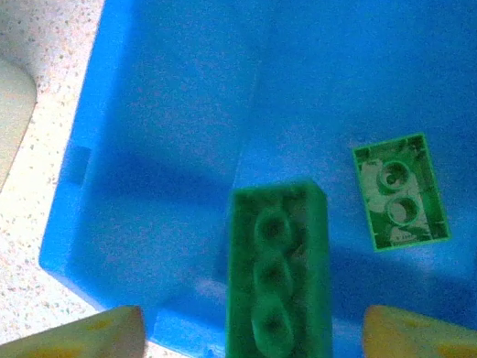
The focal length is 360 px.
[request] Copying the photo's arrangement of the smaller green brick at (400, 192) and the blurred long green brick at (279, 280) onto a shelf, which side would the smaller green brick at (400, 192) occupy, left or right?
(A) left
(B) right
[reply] (B)
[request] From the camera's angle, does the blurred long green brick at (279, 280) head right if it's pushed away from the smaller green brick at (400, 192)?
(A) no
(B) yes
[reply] (A)
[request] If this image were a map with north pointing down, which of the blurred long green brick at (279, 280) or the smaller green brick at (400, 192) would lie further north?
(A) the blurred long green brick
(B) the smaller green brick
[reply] (A)
